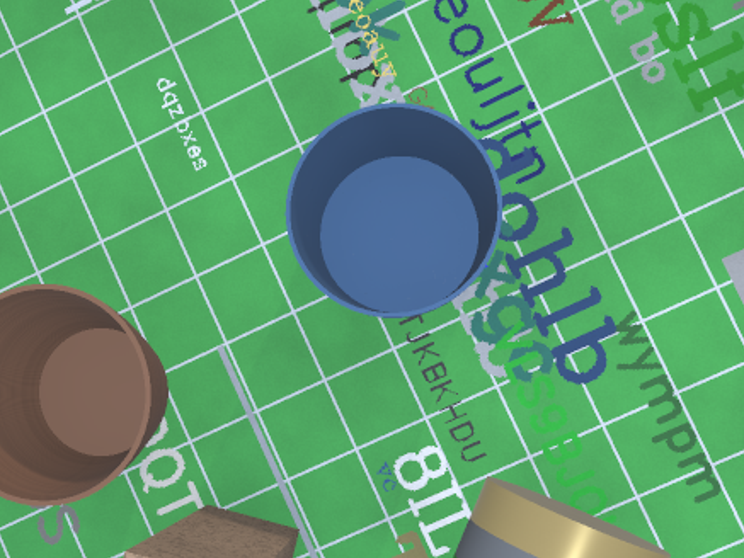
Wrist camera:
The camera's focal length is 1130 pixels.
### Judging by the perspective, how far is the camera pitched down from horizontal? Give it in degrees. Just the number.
84

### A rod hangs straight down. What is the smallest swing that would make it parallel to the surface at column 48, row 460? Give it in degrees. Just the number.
10

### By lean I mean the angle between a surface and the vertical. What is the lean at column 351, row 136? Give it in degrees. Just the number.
3

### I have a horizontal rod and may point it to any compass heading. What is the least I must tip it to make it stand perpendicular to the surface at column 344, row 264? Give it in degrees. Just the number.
90

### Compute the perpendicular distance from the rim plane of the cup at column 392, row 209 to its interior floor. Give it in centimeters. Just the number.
6.3

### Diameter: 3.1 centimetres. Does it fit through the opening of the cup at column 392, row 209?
yes

